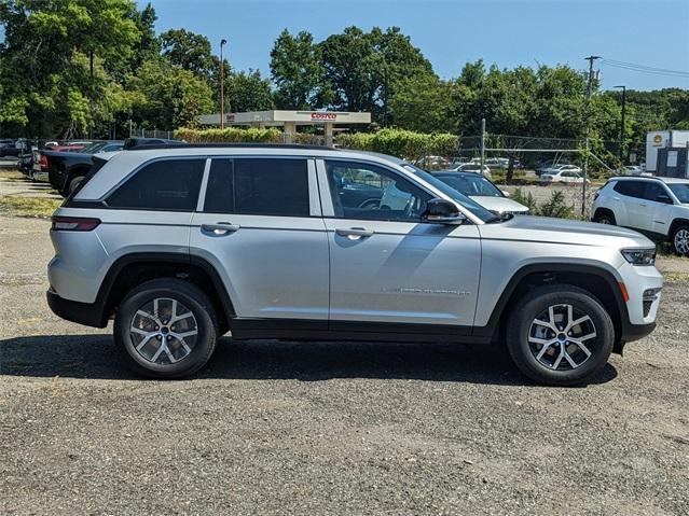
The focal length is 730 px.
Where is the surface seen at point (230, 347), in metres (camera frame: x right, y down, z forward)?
(-1.08, 0.84, 6.88)

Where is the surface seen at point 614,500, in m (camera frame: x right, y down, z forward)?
(1.42, 1.28, 3.84)

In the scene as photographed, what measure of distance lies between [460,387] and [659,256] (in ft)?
33.4

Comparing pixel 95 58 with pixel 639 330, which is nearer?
pixel 639 330

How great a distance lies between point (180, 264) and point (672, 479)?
3.75 metres

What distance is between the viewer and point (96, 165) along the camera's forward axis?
20.0ft

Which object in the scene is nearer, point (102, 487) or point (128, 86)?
point (102, 487)

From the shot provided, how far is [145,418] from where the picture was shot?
4896 millimetres

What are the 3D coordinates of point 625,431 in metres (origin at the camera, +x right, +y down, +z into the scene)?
(1.85, 1.14, 4.81)

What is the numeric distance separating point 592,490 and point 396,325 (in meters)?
2.10

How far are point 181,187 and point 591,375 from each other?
3551 mm

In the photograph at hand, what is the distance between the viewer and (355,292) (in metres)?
5.65

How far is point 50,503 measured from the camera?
3735mm

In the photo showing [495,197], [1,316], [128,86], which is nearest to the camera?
[1,316]

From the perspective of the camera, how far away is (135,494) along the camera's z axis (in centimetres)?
382

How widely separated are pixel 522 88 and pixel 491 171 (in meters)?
33.1

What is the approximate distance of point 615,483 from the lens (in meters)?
4.04

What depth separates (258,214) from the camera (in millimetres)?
5743

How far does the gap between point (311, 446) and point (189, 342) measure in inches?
66.1

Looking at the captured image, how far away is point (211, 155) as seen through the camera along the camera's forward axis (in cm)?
590

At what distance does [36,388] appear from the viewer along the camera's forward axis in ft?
18.2

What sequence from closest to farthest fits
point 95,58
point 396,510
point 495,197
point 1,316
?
point 396,510 < point 1,316 < point 495,197 < point 95,58

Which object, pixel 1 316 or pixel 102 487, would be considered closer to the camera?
pixel 102 487
